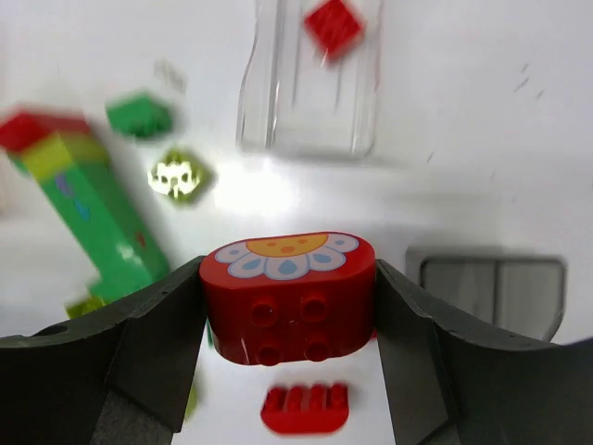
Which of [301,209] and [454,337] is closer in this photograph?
[454,337]

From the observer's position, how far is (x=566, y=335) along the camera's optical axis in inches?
10.44

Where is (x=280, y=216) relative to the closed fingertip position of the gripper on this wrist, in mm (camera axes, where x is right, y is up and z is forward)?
(-13, 22, 128)

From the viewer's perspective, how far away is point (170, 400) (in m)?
0.102

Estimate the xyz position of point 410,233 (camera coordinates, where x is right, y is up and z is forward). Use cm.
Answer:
(7.9, -1.0, 27.0)

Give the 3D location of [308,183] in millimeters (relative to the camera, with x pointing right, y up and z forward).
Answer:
(3, 28, 274)

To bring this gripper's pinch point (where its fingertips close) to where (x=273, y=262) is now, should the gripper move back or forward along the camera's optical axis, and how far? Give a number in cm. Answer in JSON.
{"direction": "back", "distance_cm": 2.6}

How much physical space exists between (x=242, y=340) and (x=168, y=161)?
18.6 centimetres

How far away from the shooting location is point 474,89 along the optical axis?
0.260 m

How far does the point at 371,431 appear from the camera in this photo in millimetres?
282

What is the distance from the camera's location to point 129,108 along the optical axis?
250 mm

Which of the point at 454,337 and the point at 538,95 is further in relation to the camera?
the point at 538,95

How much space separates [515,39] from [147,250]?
30.6 centimetres

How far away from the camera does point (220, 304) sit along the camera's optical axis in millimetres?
112

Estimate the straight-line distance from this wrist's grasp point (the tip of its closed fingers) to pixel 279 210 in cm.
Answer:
13.1

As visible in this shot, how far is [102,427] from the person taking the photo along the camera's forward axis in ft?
0.237

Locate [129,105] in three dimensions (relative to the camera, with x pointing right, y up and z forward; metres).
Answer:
(-0.121, 0.079, 0.250)

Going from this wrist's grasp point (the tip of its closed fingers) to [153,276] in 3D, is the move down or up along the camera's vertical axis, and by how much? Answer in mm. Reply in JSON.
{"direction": "down", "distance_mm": 21}

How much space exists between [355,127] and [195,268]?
181 millimetres

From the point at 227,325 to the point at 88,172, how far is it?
7.57 inches

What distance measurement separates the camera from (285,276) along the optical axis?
4.43 inches

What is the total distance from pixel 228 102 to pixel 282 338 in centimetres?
21.1

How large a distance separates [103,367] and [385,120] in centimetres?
24.3

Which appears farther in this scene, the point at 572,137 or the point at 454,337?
the point at 572,137

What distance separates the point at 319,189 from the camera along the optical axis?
10.77 inches
